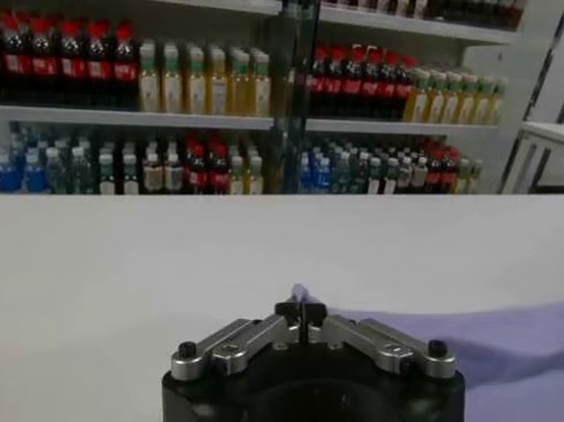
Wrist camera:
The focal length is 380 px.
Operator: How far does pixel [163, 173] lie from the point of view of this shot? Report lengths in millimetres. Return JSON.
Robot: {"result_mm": 1283}
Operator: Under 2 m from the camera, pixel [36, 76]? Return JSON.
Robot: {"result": true}
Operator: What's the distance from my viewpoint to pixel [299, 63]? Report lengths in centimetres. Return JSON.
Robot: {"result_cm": 116.0}
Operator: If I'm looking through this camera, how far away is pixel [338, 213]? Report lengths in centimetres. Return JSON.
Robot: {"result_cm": 52.2}
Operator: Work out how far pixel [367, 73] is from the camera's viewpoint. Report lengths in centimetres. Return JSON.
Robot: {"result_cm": 136.2}
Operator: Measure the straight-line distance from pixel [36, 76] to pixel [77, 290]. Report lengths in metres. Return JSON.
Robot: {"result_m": 1.025}
